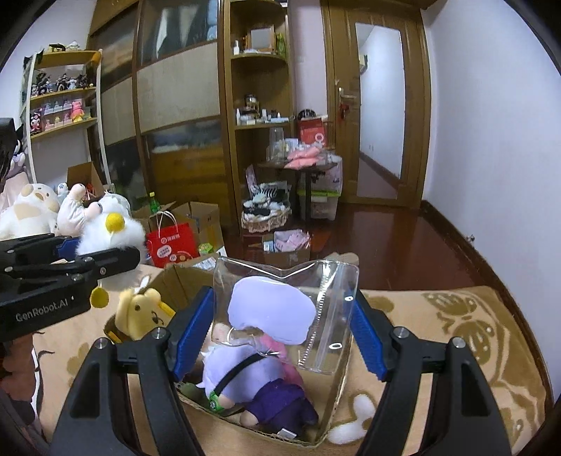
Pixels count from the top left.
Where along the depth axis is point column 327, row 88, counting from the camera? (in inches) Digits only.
54.5

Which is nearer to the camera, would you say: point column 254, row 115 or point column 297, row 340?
point column 297, row 340

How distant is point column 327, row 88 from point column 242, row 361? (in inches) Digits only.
70.3

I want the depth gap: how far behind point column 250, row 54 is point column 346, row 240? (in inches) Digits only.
19.0

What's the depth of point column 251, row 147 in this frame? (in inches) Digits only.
52.6

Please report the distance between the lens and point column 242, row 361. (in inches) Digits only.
5.6

